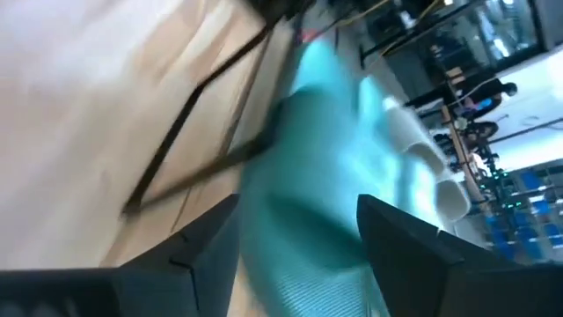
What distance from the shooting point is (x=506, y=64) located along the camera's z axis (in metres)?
4.191

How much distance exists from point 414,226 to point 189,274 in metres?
0.059

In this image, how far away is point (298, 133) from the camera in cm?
16.0

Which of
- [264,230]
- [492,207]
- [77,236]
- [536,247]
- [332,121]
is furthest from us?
[536,247]

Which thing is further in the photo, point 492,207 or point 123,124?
point 492,207

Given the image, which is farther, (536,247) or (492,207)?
(536,247)

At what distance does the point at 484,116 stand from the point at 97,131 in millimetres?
4781

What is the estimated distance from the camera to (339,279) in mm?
173

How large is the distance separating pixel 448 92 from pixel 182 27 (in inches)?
171.44

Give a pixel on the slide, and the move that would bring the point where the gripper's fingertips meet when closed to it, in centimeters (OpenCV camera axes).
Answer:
[299, 175], offset (-0.1, -0.9, 3.7)

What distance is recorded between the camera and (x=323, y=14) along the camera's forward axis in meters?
3.754

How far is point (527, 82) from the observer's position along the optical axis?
3896 millimetres

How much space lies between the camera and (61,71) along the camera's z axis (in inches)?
10.19

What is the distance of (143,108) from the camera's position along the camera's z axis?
31.2 centimetres

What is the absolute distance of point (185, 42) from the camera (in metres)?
0.398

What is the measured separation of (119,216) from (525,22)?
5.497 metres

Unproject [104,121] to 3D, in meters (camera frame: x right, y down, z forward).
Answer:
(-0.168, -0.033, 0.273)

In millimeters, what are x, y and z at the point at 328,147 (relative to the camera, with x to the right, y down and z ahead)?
(28, -5, 163)
